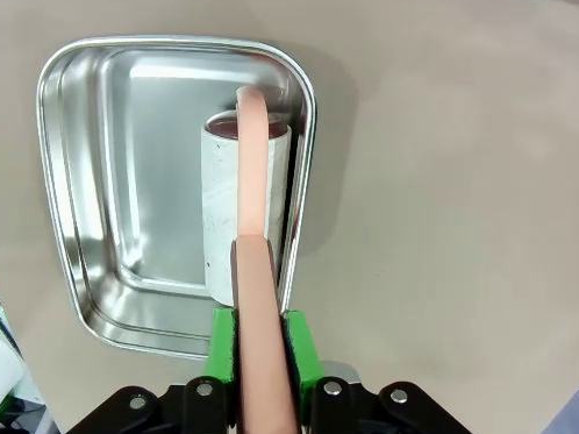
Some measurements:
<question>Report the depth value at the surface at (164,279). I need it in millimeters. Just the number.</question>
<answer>282</answer>
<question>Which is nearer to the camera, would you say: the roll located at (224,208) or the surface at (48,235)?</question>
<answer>roll located at (224,208)</answer>
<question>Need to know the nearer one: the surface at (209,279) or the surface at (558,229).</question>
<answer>surface at (209,279)</answer>
